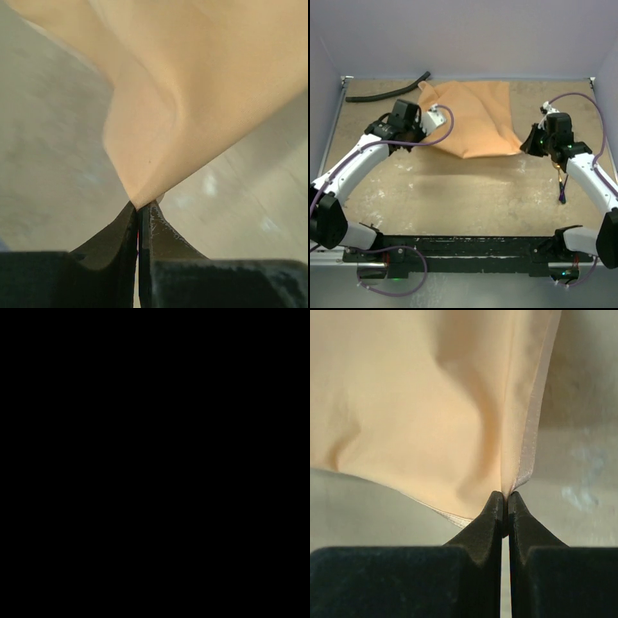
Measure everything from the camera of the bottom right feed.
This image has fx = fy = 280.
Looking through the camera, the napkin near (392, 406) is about 10.9in away.
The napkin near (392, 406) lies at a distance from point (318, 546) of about 12.4in.
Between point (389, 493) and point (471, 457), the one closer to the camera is point (471, 457).
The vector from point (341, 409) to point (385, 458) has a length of 2.8in.
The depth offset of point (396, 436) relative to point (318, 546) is -7.9in.
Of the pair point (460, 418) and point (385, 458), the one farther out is point (385, 458).
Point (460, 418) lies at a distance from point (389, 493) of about 7.0in.
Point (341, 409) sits 11.8in from the camera.
